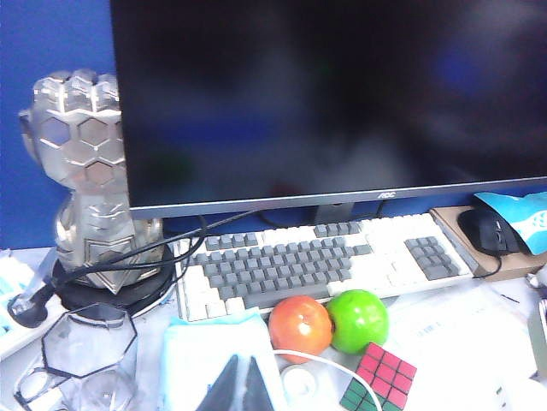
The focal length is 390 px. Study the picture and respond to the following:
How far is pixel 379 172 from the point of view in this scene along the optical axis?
459 mm

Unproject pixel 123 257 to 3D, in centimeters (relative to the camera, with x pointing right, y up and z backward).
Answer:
(-18.1, -5.8, -44.8)

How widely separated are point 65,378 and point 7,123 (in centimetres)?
29.3

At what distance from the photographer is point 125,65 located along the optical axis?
301 mm

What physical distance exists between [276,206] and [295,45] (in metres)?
0.18

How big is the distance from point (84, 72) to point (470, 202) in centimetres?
67.9

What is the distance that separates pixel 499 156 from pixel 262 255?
33.6cm

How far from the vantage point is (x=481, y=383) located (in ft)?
1.57

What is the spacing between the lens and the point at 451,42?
1.228 ft

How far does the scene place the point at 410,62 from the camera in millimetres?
376

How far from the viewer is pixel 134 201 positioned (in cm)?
38.0

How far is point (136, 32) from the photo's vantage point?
0.29m

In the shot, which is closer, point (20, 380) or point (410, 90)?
point (20, 380)

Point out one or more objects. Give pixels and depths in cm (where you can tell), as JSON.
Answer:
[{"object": "cable", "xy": [342, 367]}, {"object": "pale blue tissue pack", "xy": [201, 355], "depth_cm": 41.6}]

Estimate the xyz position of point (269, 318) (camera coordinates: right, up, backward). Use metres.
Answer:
(-0.013, -0.132, -0.460)

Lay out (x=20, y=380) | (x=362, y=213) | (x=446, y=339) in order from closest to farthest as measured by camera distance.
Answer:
(x=20, y=380) → (x=446, y=339) → (x=362, y=213)

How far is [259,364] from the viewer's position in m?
0.42

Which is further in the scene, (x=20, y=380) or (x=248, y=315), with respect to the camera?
(x=248, y=315)
